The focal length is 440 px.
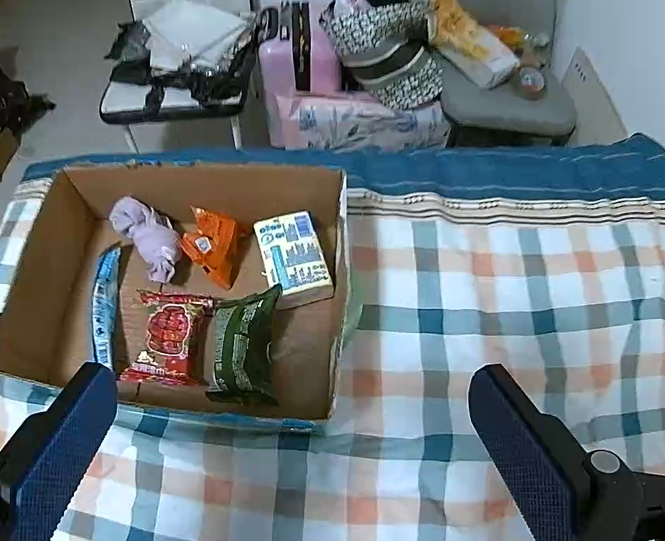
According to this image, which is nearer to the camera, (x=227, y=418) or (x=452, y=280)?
(x=227, y=418)

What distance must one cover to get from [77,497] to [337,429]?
11.59 inches

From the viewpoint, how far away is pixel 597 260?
1.650ft

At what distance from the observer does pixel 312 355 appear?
46.3 centimetres

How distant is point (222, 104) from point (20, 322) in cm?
85.2

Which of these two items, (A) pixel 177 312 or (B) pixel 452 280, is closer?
(A) pixel 177 312

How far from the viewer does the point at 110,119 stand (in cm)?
108.5

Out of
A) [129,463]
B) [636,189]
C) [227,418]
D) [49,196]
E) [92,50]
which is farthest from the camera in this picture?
[92,50]

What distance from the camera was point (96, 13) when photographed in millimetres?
2077

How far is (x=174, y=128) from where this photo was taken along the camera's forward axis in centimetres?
159.2

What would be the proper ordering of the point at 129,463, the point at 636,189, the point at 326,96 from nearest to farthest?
the point at 129,463 → the point at 636,189 → the point at 326,96

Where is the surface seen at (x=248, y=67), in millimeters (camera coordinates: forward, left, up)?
(1078, 219, 544)

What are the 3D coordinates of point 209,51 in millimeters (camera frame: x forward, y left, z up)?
(1074, 333, 606)

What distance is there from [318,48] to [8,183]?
4.691ft

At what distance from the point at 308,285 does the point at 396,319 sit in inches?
4.39

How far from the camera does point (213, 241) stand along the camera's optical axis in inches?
18.26

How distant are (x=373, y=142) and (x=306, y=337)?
2.979ft

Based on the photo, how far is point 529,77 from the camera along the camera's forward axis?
106.6 centimetres

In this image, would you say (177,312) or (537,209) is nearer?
(177,312)

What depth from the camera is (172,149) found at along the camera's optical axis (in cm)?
155.1

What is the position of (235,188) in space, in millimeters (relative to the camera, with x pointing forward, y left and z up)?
(475, 107, 91)

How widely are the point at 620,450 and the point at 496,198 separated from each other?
37.2 cm

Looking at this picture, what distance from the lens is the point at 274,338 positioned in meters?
0.470
